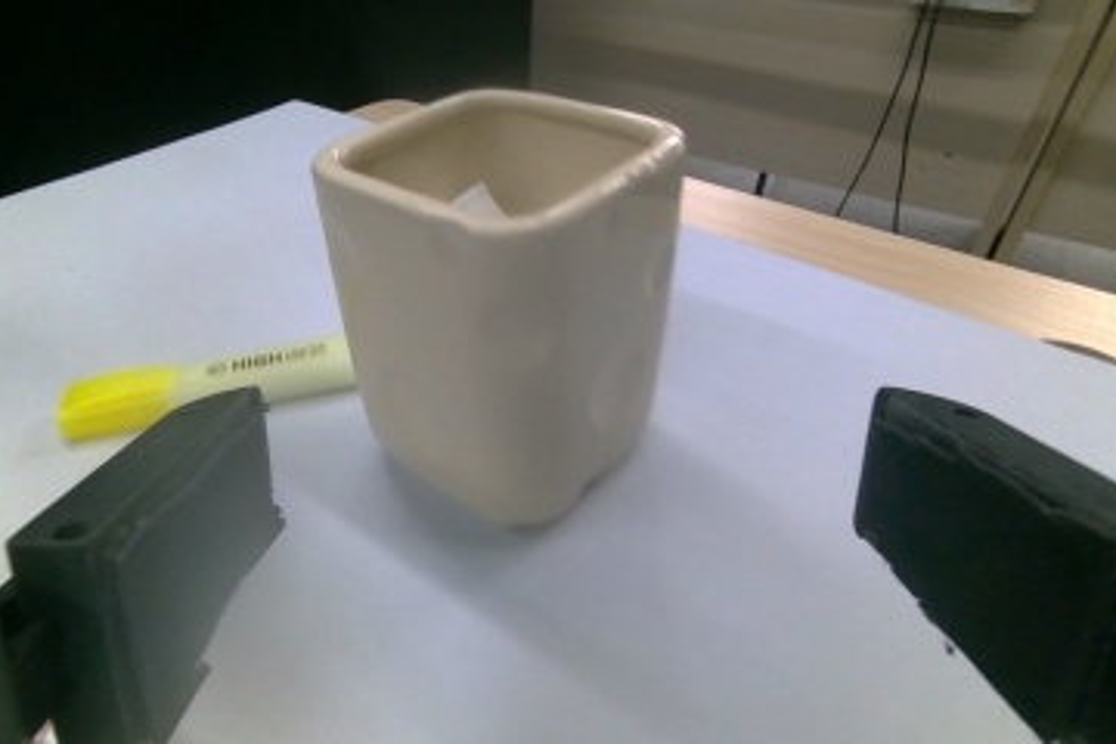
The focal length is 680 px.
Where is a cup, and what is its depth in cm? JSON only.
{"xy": [509, 296], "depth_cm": 15.0}
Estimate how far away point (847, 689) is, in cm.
16.9
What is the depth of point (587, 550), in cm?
20.5
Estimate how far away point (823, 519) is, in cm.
21.1
